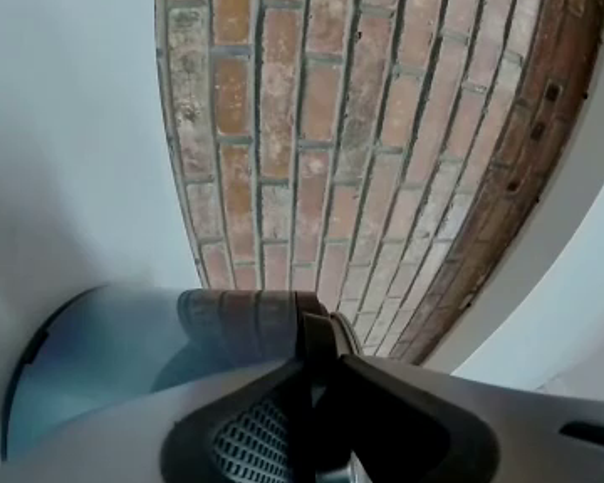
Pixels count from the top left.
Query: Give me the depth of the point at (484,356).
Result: ~58.1 cm
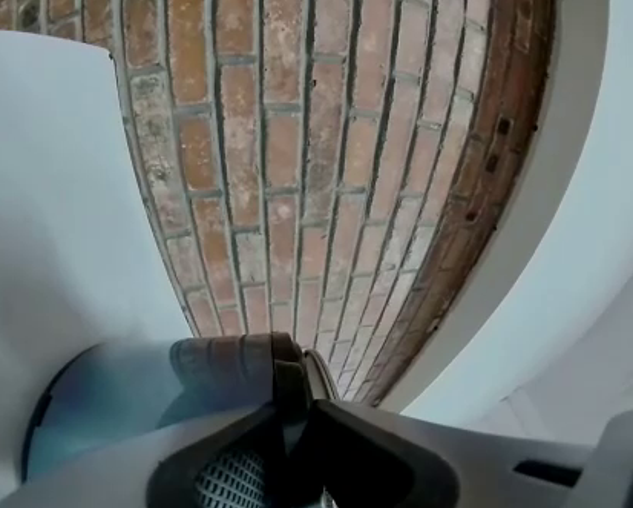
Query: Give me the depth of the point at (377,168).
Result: ~36.6 cm
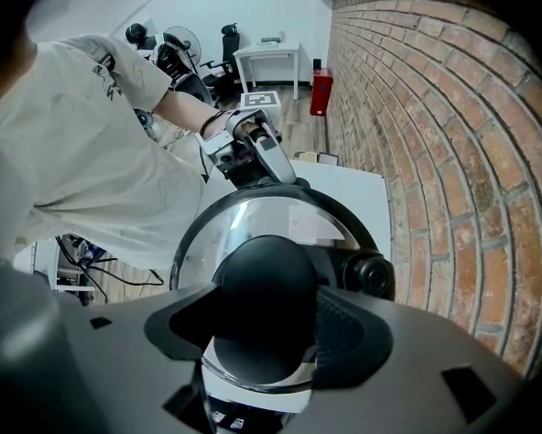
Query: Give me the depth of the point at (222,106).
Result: ~185.5 cm
